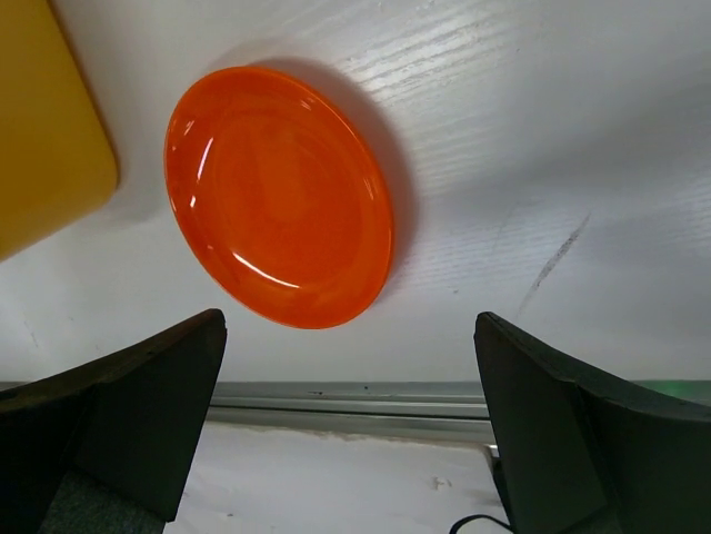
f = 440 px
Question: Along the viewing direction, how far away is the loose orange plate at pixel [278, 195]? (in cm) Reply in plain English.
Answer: It's about 24.3 centimetres away.

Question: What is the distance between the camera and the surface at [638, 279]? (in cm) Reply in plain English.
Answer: Its depth is about 18.4 centimetres.

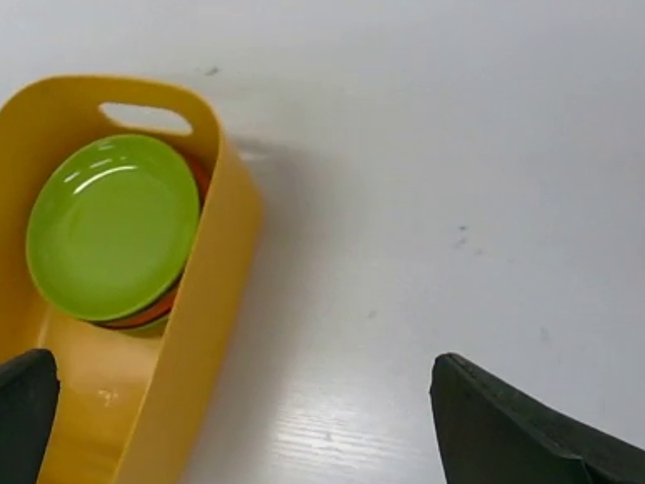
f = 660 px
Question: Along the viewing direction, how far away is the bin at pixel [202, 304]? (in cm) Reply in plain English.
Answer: It's about 43.1 centimetres away.

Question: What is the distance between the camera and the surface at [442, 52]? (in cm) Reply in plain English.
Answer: Its depth is about 53.4 centimetres.

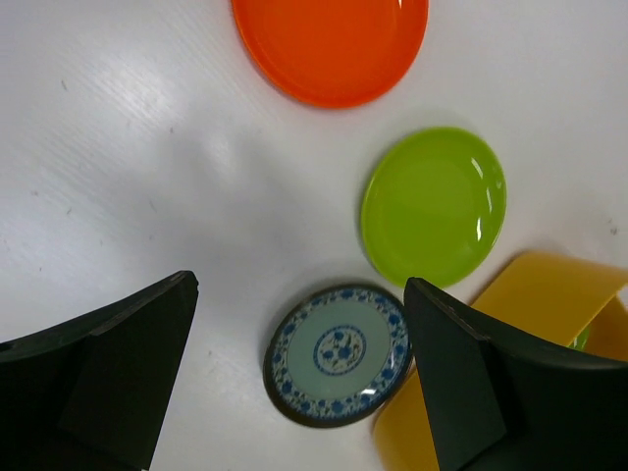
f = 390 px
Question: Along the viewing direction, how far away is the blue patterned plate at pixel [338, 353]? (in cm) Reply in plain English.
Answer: It's about 36.6 centimetres away.

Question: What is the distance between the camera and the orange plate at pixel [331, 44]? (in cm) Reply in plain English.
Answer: Its depth is about 29.2 centimetres.

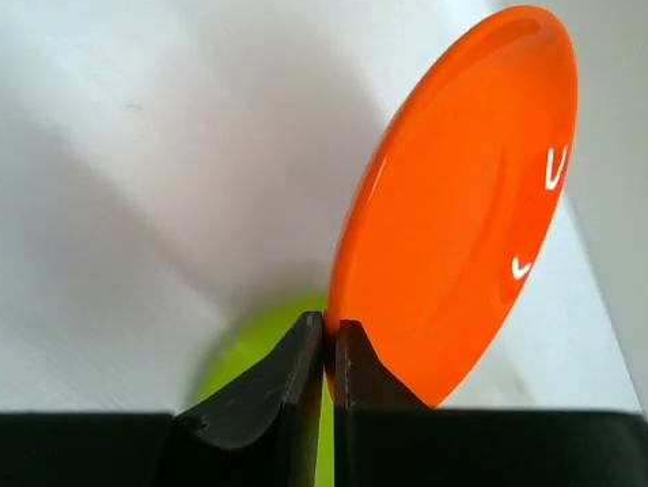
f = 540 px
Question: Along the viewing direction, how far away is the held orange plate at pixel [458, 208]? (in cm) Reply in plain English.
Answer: It's about 18.9 centimetres away.

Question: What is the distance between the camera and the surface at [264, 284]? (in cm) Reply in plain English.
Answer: Its depth is about 30.9 centimetres.

